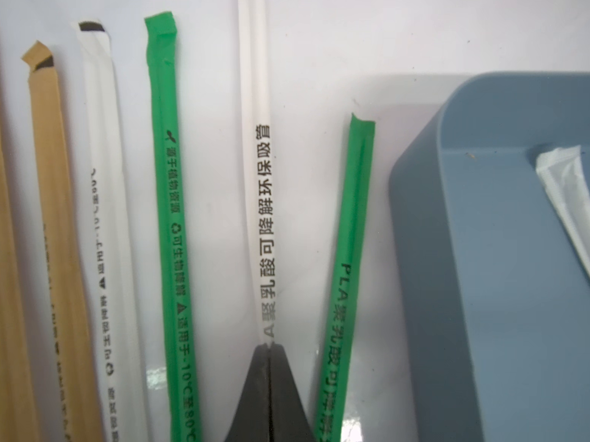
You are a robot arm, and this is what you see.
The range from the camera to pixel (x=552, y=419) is 11.6 centimeters.
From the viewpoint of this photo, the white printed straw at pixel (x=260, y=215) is 10.8 centimeters away.
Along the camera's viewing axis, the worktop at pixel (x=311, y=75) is 12.5 centimeters out.
